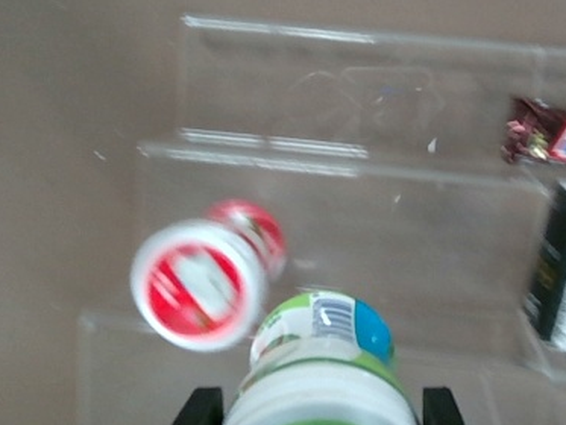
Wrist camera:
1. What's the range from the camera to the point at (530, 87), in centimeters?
38.2 centimeters
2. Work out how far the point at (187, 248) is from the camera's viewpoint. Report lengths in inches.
10.3 inches
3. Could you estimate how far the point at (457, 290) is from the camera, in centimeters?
41.4 centimeters
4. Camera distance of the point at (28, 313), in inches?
18.9 inches
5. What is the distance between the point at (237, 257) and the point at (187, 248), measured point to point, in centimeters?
2.2 centimeters
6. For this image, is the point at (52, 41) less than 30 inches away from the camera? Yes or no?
yes
